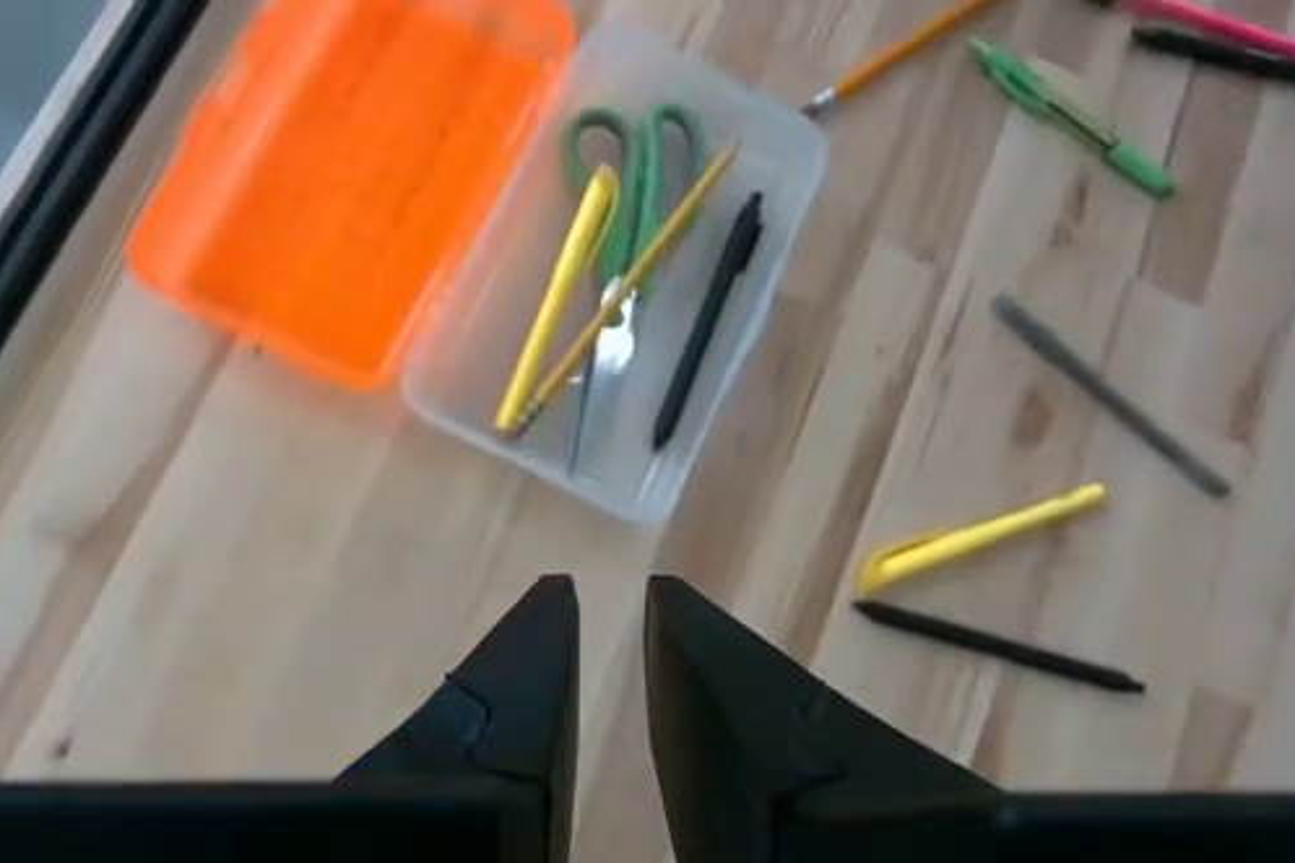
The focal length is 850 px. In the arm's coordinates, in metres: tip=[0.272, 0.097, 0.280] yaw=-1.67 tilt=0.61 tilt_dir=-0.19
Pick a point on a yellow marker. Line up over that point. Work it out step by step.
Yellow marker: at (940, 547)
Going straight down, the gripper lands at: (531, 674)
Error right in the picture ≈ 0.195 m
Error up in the picture ≈ 0.059 m
Picture right, in the arm's axes = (cos(yaw), sin(yaw)) = (cos(-1.67), sin(-1.67)) = (-0.099, -0.995)
Picture up, in the arm's axes = (-sin(yaw), cos(yaw)) = (0.995, -0.099)
Move = error right · picture right + error up · picture up = 0.195 · (-0.099, -0.995) + 0.059 · (0.995, -0.099) = (0.039, -0.200) m
Target = tip + move = (0.272, 0.097) + (0.039, -0.200) = (0.311, -0.103) m
Length of the move = √(0.039² + (-0.200)²) = 0.204 m
Lined up before the move (within 0.02 m)? 0.204 ≥ 0.02, so no
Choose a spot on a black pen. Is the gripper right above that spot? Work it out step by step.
Black pen: at (750, 219)
Going straight down, the gripper lands at: (531, 674)
Error right in the picture ≈ 0.108 m
Error up in the picture ≈ 0.221 m
Picture right, in the arm's axes = (cos(yaw), sin(yaw)) = (cos(-1.67), sin(-1.67)) = (-0.099, -0.995)
Picture up, in the arm's axes = (-sin(yaw), cos(yaw)) = (0.995, -0.099)
Move = error right · picture right + error up · picture up = 0.108 · (-0.099, -0.995) + 0.221 · (0.995, -0.099) = (0.209, -0.129) m
Target = tip + move = (0.272, 0.097) + (0.209, -0.129) = (0.481, -0.032) m
Length of the move = √(0.209² + (-0.129)²) = 0.246 m
Lined up (within 0.02 m)? 0.246 ≥ 0.02, so no
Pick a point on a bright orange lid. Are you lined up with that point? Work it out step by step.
Bright orange lid: at (367, 115)
Going straight down, the gripper lands at: (531, 674)
Error right in the picture ≈ -0.083 m
Error up in the picture ≈ 0.273 m
Picture right, in the arm's axes = (cos(yaw), sin(yaw)) = (cos(-1.67), sin(-1.67)) = (-0.099, -0.995)
Picture up, in the arm's axes = (-sin(yaw), cos(yaw)) = (0.995, -0.099)
Move = error right · picture right + error up · picture up = -0.083 · (-0.099, -0.995) + 0.273 · (0.995, -0.099) = (0.280, 0.056) m
Target = tip + move = (0.272, 0.097) + (0.280, 0.056) = (0.552, 0.153) m
Length of the move = √(0.280² + 0.056²) = 0.286 m
Lined up (within 0.02 m)? 0.286 ≥ 0.02, so no
